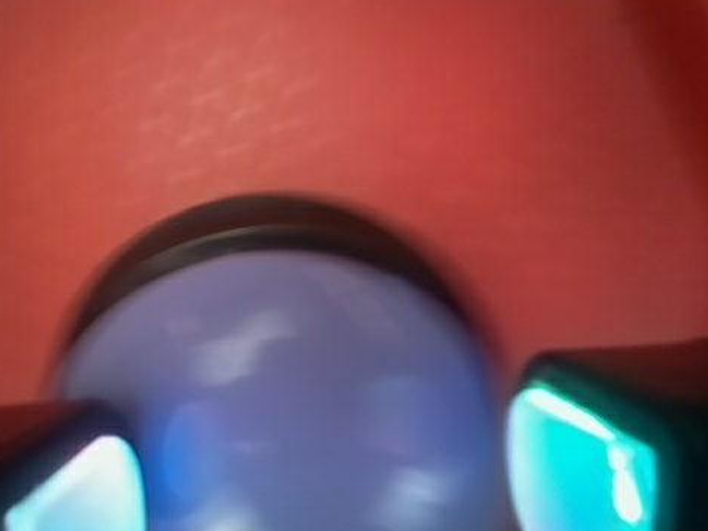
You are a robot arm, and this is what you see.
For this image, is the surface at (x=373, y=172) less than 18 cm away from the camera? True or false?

true

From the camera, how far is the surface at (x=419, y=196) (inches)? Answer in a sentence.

Relative to the camera, the surface at (x=419, y=196) sits at a depth of 4.1 in.

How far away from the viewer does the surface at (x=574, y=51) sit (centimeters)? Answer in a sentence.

The depth of the surface at (x=574, y=51) is 10.7 cm.

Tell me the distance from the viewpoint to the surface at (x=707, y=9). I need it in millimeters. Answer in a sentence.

The range from the camera to the surface at (x=707, y=9) is 95 mm.

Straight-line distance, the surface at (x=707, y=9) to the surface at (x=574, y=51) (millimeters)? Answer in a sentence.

From the surface at (x=707, y=9) to the surface at (x=574, y=51) it is 27 mm.

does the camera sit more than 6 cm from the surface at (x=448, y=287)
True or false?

true

